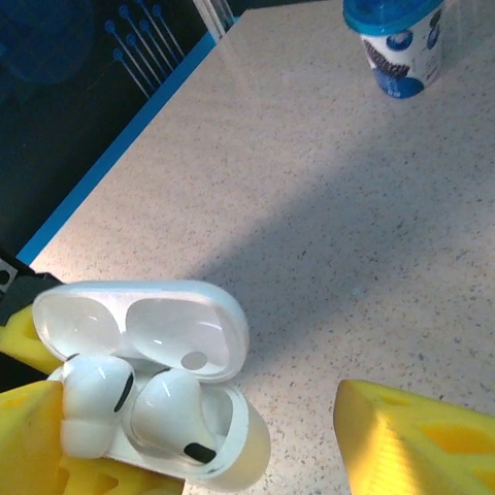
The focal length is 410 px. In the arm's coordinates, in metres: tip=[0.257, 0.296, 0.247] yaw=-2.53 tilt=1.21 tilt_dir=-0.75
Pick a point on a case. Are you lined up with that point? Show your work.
Case: pixel (226, 450)
Spot straight below the gripper: (200, 401)
Gap right in the picture ≈ 0.002 m
Gap up in the picture ≈ -0.009 m
Picture right, in the arm's axes = (cos(yaw), sin(yaw)) = (cos(-2.53), sin(-2.53)) = (-0.819, -0.574)
Picture up, in the arm's axes = (-sin(yaw), cos(yaw)) = (0.574, -0.819)
Move = gap right × picture right + gap up × picture up = 0.002 × (-0.819, -0.574) + (-0.009) × (0.574, -0.819) = (-0.007, 0.006) m
Goal = tip + move = (0.257, 0.296) + (-0.007, 0.006) = (0.250, 0.302) m
Length of the move = √((-0.007)² + 0.006²) = 0.009 m
Lined up (within 0.02 m)? 0.009 < 0.02, so yes
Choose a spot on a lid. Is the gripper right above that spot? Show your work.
Lid: pixel (142, 328)
Spot straight below the gripper: (200, 401)
Gap right in the picture ≈ -0.009 m
Gap up in the picture ≈ 0.016 m
Picture right, in the arm's axes = (cos(yaw), sin(yaw)) = (cos(-2.53), sin(-2.53)) = (-0.819, -0.574)
Picture up, in the arm's axes = (-sin(yaw), cos(yaw)) = (0.574, -0.819)
Move = gap right × picture right + gap up × picture up = -0.009 × (-0.819, -0.574) + 0.016 × (0.574, -0.819) = (0.017, -0.008) m
Goal = tip + move = (0.257, 0.296) + (0.017, -0.008) = (0.274, 0.288) m
Length of the move = √(0.017² + (-0.008)²) = 0.019 m
Lined up (within 0.02 m)? 0.019 < 0.02, so yes
